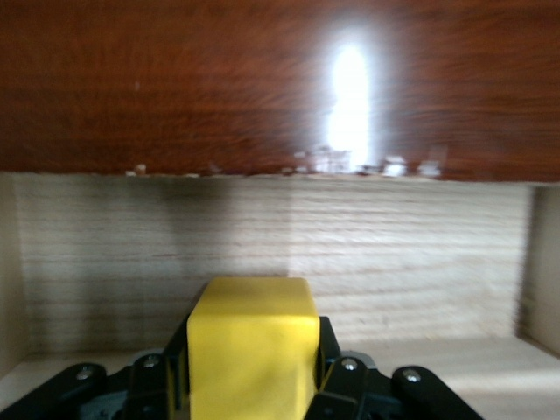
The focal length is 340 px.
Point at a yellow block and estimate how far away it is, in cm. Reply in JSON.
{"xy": [254, 327], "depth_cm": 12.5}
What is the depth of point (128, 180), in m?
0.185
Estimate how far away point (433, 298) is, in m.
0.213
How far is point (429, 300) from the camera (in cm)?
21.3
